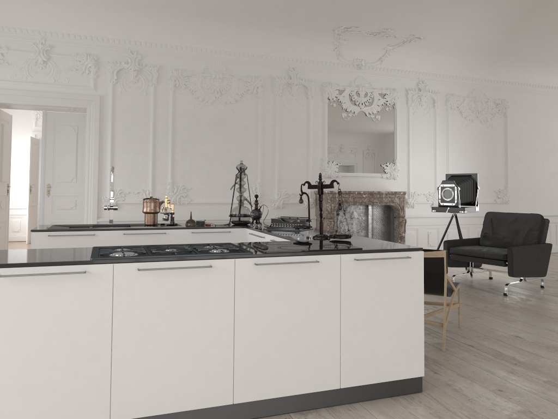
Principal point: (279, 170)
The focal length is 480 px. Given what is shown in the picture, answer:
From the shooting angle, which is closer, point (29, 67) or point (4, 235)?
point (29, 67)

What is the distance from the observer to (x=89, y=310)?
233cm

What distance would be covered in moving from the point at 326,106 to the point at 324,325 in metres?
5.90

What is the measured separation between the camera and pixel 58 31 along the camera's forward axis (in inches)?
272

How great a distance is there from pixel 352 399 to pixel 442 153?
277 inches

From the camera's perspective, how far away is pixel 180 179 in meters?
7.43

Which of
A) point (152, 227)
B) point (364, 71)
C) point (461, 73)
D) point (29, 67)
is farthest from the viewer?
point (461, 73)

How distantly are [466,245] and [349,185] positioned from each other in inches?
92.9

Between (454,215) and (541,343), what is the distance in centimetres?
337

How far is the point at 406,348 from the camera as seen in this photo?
293 cm

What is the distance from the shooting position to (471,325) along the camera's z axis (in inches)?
175

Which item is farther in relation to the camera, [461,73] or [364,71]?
[461,73]

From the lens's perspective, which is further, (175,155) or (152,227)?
(175,155)

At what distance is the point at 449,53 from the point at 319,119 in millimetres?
2833

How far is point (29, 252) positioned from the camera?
8.63 ft

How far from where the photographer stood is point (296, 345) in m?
2.69

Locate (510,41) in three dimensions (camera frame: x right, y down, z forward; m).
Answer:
(3.97, -2.21, 8.25)

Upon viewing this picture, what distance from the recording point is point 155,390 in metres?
2.42

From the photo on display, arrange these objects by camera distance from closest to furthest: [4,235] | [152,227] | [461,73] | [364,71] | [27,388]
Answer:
1. [27,388]
2. [152,227]
3. [4,235]
4. [364,71]
5. [461,73]

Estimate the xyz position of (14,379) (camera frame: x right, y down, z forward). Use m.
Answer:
(-1.22, 0.96, 2.21)

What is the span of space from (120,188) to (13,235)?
576cm

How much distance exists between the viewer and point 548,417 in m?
2.65

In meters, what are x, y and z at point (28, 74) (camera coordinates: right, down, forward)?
(-3.51, -1.35, 6.76)
